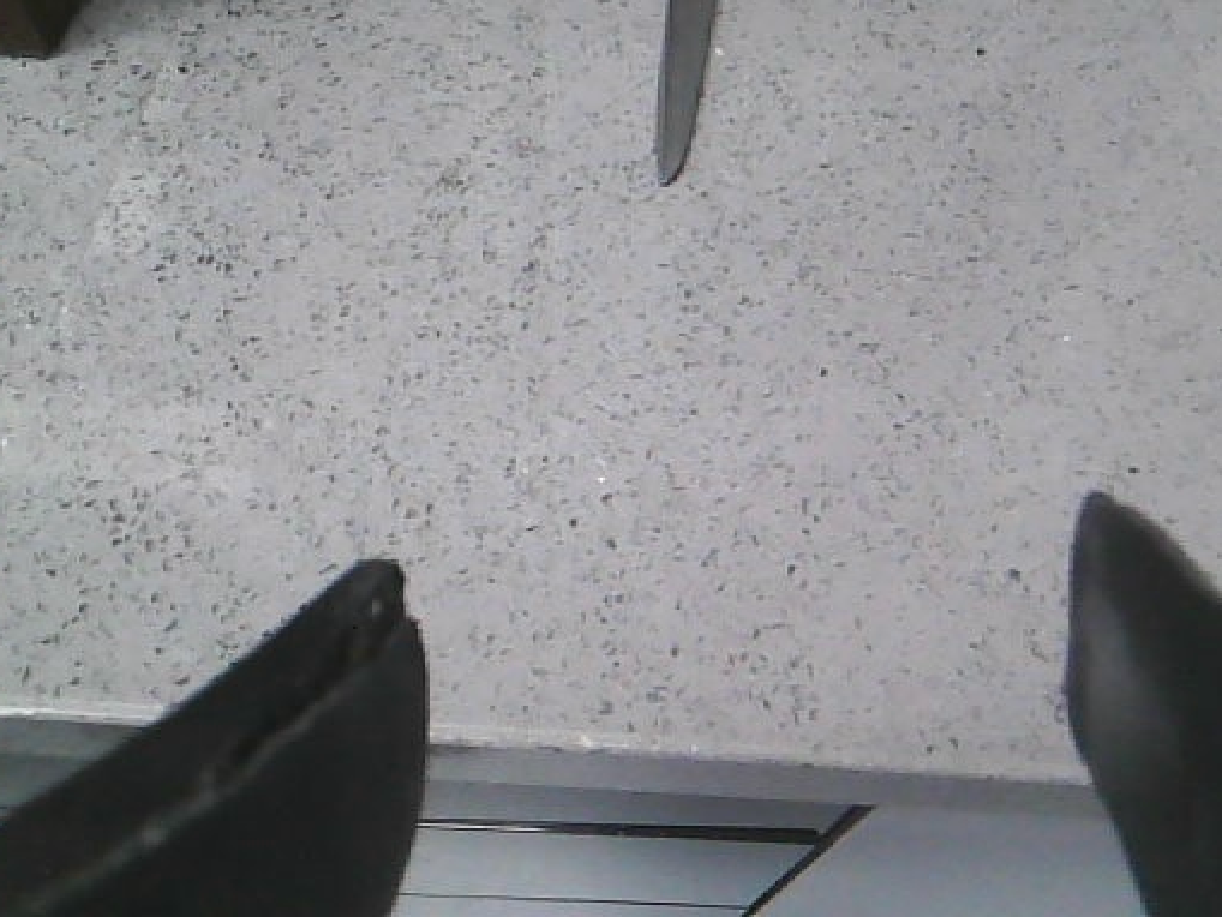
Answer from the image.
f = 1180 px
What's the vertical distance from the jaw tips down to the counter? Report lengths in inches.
5.7 inches
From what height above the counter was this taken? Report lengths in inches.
10.2 inches
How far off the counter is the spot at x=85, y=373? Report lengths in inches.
0.0 inches
